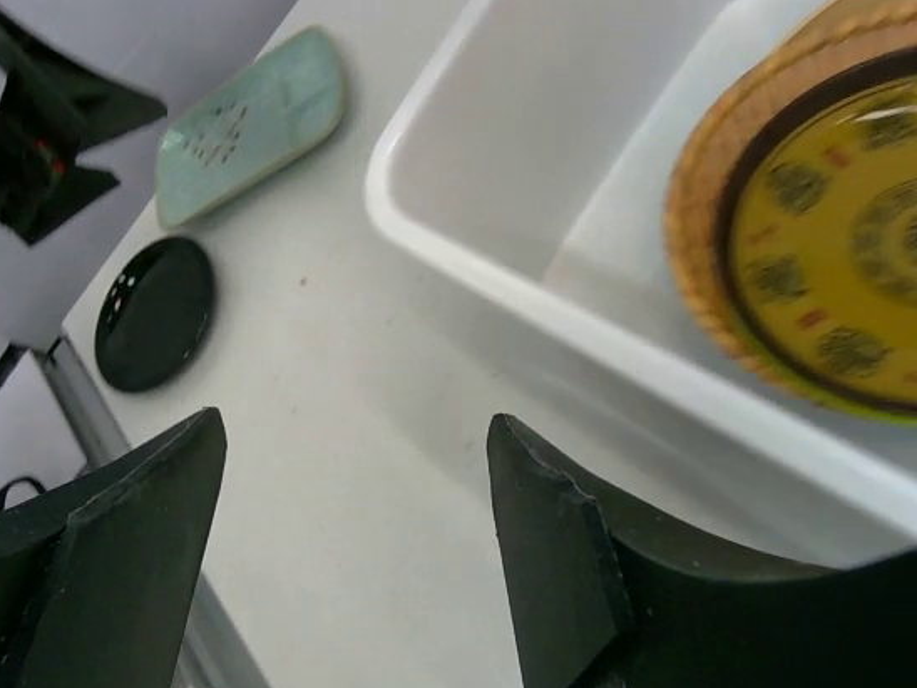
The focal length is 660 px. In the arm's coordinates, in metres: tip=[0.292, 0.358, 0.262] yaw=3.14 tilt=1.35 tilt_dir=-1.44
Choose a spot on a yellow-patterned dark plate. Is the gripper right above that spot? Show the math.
Yellow-patterned dark plate: at (834, 246)
Going straight down, the gripper lands at: (613, 556)
Gap right in the picture: about 0.121 m
Gap up in the picture: about 0.103 m
Picture right, in the arm's axes = (cos(yaw), sin(yaw)) = (cos(3.14), sin(3.14)) = (-1.000, 0.002)
Picture up, in the arm's axes = (-sin(yaw), cos(yaw)) = (-0.002, -1.000)
Move = gap right * picture right + gap up * picture up = 0.121 * (-1.000, 0.002) + 0.103 * (-0.002, -1.000) = (-0.121, -0.103) m
New position = tip + move = (0.292, 0.358) + (-0.121, -0.103) = (0.171, 0.255) m
Distance to move = sqrt((-0.121)^2 + (-0.103)^2) = 0.159 m
Lined up (within 0.02 m)? 0.159 >= 0.02, so no
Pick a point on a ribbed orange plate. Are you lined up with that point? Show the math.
Ribbed orange plate: at (717, 146)
Going straight down, the gripper lands at: (613, 556)
Gap right in the picture: about 0.090 m
Gap up in the picture: about 0.163 m
Picture right, in the arm's axes = (cos(yaw), sin(yaw)) = (cos(3.14), sin(3.14)) = (-1.000, 0.002)
Picture up, in the arm's axes = (-sin(yaw), cos(yaw)) = (-0.002, -1.000)
Move = gap right * picture right + gap up * picture up = 0.090 * (-1.000, 0.002) + 0.163 * (-0.002, -1.000) = (-0.090, -0.163) m
New position = tip + move = (0.292, 0.358) + (-0.090, -0.163) = (0.202, 0.195) m
Distance to move = sqrt((-0.090)^2 + (-0.163)^2) = 0.186 m
Lined up (within 0.02 m)? 0.186 >= 0.02, so no
